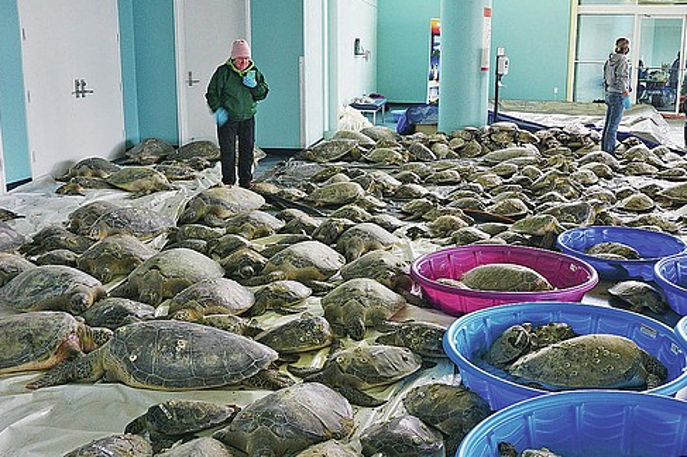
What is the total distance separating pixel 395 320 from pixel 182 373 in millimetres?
1221

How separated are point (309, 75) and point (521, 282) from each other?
6677 mm

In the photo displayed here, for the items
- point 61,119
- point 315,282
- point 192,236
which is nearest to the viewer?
point 315,282

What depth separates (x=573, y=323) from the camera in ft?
11.1

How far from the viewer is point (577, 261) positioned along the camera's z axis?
4269 mm

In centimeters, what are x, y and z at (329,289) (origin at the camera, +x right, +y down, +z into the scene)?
(-8, 37, 439)

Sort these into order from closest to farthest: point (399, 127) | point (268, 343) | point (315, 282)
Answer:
1. point (268, 343)
2. point (315, 282)
3. point (399, 127)

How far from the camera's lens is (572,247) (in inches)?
203

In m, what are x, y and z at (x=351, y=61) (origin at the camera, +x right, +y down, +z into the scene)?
(0.17, -3.18, 13.76)

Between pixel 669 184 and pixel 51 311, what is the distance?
6.00 meters

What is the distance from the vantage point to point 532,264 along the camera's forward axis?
14.7 ft

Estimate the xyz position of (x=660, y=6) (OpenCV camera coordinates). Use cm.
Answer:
(699, -490, 1527)

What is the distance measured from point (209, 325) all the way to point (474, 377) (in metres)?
1.40

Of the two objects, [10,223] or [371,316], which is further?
[10,223]

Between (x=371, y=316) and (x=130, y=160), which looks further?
(x=130, y=160)

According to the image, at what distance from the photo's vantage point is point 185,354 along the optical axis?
123 inches

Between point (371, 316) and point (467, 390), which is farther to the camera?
point (371, 316)

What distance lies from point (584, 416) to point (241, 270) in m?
2.55

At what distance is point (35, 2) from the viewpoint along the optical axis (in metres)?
7.80

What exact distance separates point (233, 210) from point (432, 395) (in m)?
3.65

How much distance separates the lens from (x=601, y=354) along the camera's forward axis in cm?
286

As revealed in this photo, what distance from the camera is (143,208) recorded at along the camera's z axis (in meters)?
6.22

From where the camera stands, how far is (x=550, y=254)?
443cm
